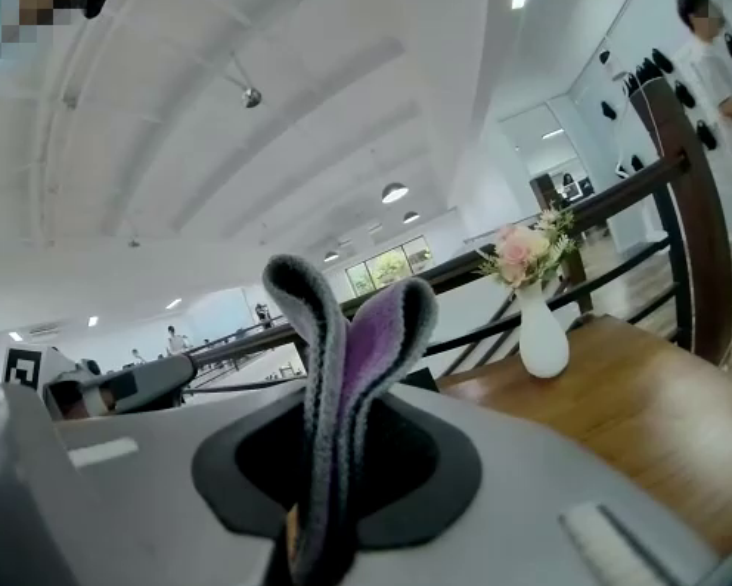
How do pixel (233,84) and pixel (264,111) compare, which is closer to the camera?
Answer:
Pixel (233,84)
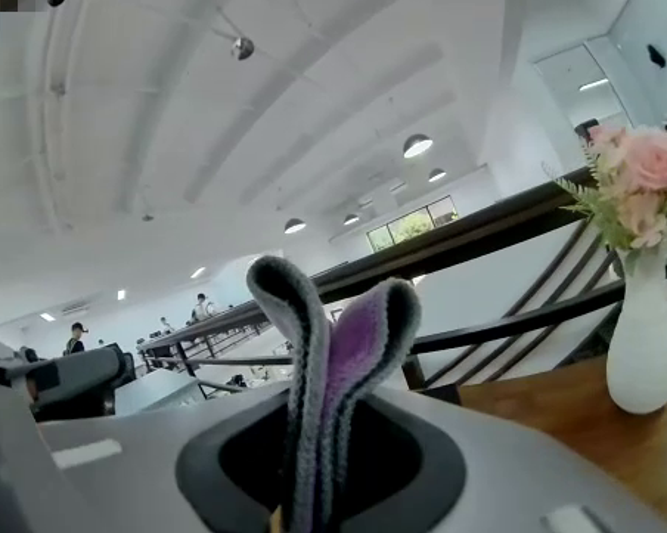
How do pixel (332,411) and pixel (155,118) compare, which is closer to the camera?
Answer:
Pixel (332,411)
